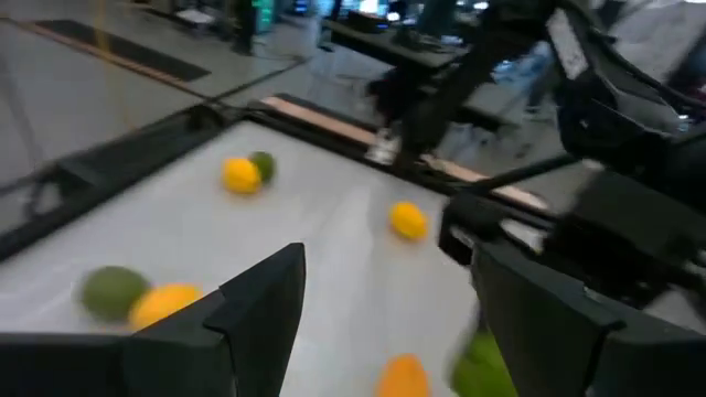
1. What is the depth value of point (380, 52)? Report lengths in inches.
Approximately 47.8 inches.
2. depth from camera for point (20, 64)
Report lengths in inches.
The camera is 91.2 inches from point (20, 64).
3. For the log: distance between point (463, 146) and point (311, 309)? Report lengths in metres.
That's roughly 3.134 metres.
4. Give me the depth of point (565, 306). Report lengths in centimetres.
The camera is 6.6 centimetres from point (565, 306).
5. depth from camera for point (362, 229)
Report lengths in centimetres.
57.4 centimetres from the camera.
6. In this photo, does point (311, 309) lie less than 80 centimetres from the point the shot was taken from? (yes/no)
Yes
